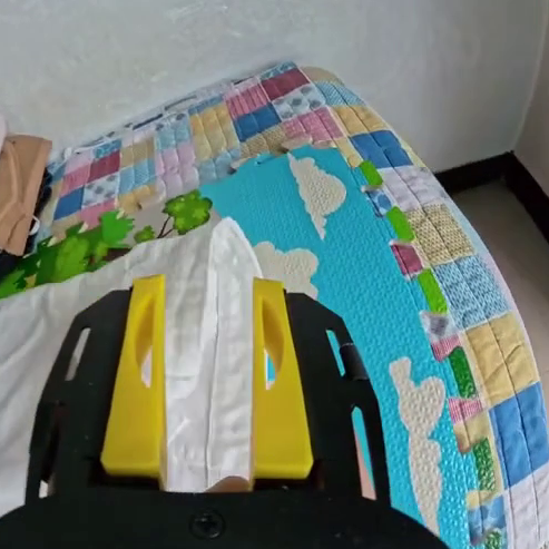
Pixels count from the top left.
Looking at this photo, what's the depth of point (337, 105)? A rough figure will do.
=> Its depth is about 57 cm.
Ranking point (135, 547) and point (104, 209) by distance from the camera, which comes out farther?
=> I'd go with point (104, 209).
Give the depth of point (403, 205) relative to the camera. A rough figure will do.
=> Close to 43 cm.
How far into the scene is point (87, 158), counting from the camera? A rough figure will do.
=> The depth is 71 cm.
